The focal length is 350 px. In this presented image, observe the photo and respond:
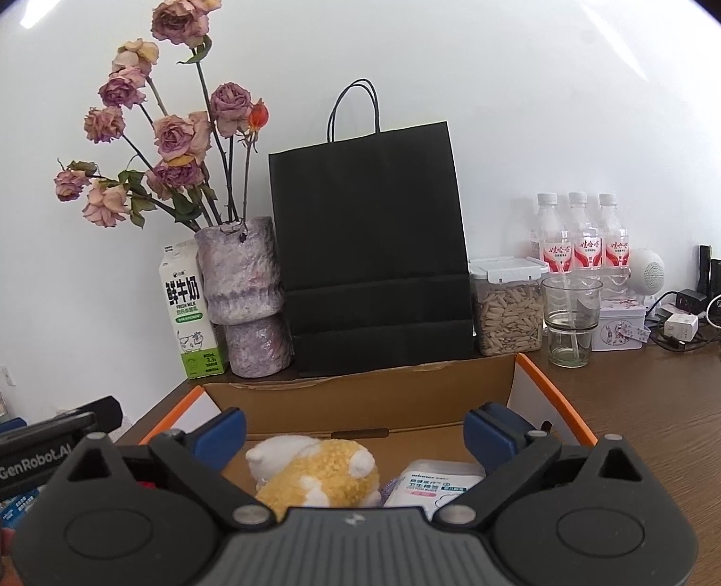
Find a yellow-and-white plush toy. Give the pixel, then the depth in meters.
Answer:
(317,473), 0.200 meters

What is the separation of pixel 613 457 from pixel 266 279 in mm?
493

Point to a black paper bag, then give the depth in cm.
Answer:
(369, 243), 46.8 cm

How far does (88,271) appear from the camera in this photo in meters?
0.669

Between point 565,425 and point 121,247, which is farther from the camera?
point 121,247

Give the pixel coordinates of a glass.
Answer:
(570,323)

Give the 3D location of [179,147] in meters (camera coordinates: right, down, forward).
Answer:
(-0.223, -0.187, 0.370)

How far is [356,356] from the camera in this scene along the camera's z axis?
19.51 inches

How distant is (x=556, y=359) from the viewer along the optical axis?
41.9 cm

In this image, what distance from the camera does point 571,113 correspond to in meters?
0.476

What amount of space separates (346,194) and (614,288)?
1.528 feet

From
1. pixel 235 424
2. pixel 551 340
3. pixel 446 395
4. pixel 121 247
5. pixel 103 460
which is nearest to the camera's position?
pixel 103 460

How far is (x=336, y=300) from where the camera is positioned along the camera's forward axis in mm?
487

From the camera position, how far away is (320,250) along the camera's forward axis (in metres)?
0.480

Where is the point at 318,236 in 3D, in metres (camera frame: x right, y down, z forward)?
(-0.057, -0.078, 0.477)

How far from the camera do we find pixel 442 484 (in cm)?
18.6

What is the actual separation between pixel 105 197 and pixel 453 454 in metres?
0.531

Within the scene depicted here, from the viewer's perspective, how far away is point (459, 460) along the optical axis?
277mm

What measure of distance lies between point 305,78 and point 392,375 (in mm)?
513
